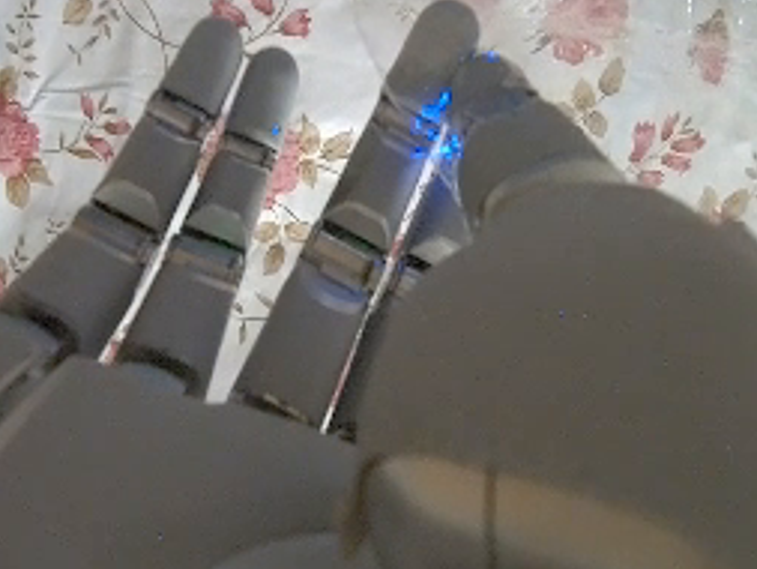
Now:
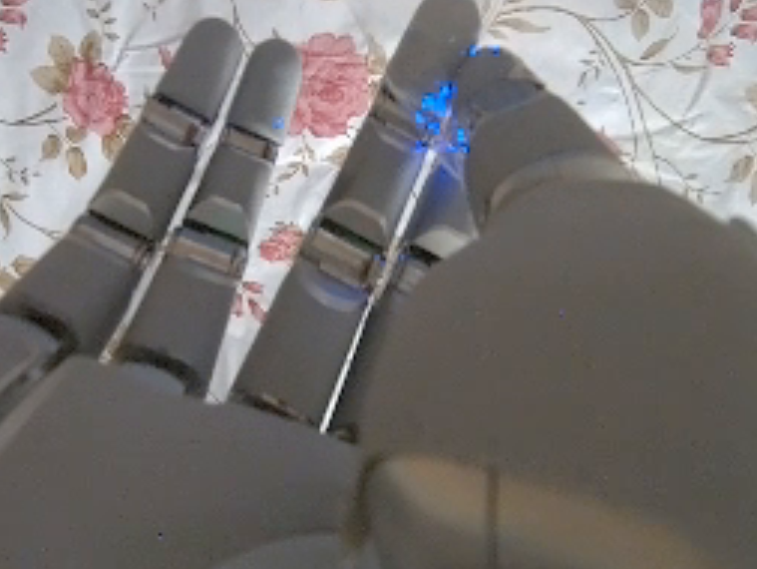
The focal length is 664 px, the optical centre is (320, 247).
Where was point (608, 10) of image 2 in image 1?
hidden
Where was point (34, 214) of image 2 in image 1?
out of view
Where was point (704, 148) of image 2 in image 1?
hidden
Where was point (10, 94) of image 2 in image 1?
out of view
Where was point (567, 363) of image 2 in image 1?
on the gripper
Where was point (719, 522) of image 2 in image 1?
on the gripper
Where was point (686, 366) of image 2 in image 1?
on the gripper
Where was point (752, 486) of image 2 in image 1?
on the gripper
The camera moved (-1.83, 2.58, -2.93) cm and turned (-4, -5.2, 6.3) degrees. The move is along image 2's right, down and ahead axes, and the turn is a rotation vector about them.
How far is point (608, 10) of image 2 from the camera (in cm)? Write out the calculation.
Match in image 1: hidden, so can't triangulate
Depth by eye ≈ 53.2 cm
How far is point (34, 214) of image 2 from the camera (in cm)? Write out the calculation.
Match in image 1: out of view, so can't triangulate
Depth by eye ≈ 60.6 cm
